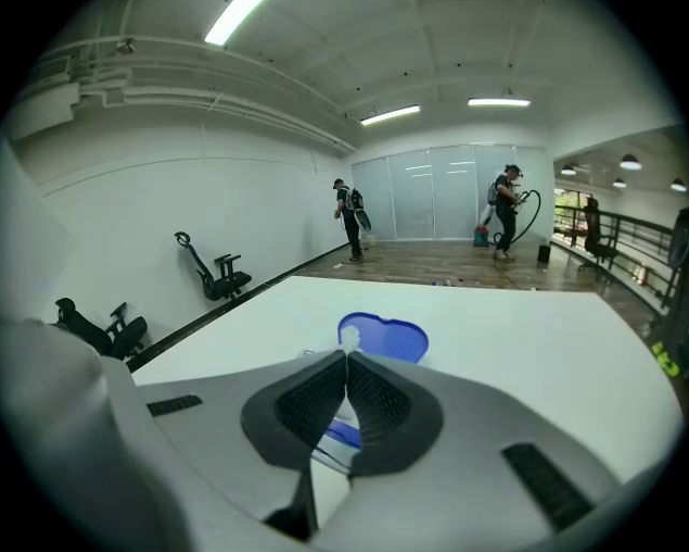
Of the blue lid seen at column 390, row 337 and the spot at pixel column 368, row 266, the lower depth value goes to the blue lid seen at column 390, row 337.
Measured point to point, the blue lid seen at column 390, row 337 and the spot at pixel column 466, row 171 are 4.5 m apart.
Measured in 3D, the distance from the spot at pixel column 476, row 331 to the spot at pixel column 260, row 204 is 2.9 m.
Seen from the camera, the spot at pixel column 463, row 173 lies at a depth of 2.9 m.
